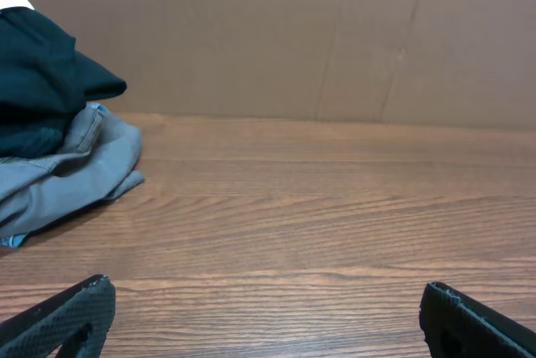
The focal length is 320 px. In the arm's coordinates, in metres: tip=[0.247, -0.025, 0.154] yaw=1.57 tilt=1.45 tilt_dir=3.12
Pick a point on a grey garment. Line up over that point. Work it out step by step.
Grey garment: at (14, 193)
Going straight down, the gripper lands: below the image
Gap right in the image ≈ -0.207 m
Gap up in the image ≈ 0.163 m
Image right, in the arm's axes = (cos(yaw), sin(yaw)) = (cos(1.57), sin(1.57)) = (0.001, 1.000)
Image up, in the arm's axes = (-sin(yaw), cos(yaw)) = (-1.000, 0.001)
Move = gap right × image right + gap up × image up = -0.207 × (0.001, 1.000) + 0.163 × (-1.000, 0.001) = (-0.163, -0.207) m
Goal = tip + move = (0.247, -0.025) + (-0.163, -0.207) = (0.084, -0.232) m
Length of the move = √((-0.163)² + (-0.207)²) = 0.263 m
Lined up already (within 0.02 m)? 0.263 ≥ 0.02, so no
